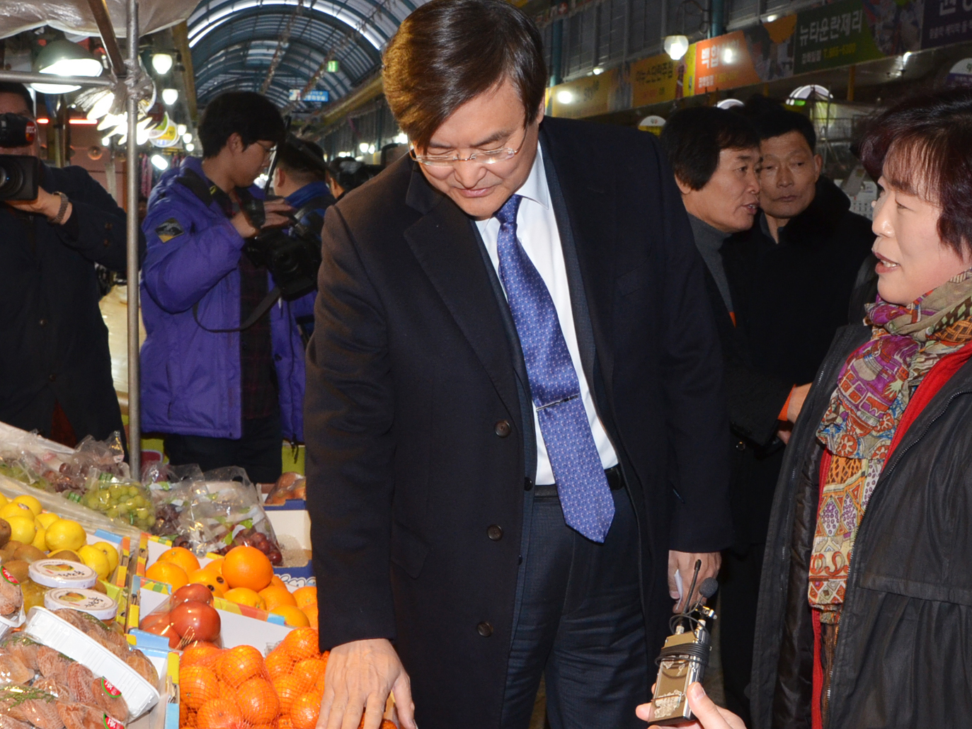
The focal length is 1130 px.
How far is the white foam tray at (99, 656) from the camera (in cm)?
176.7
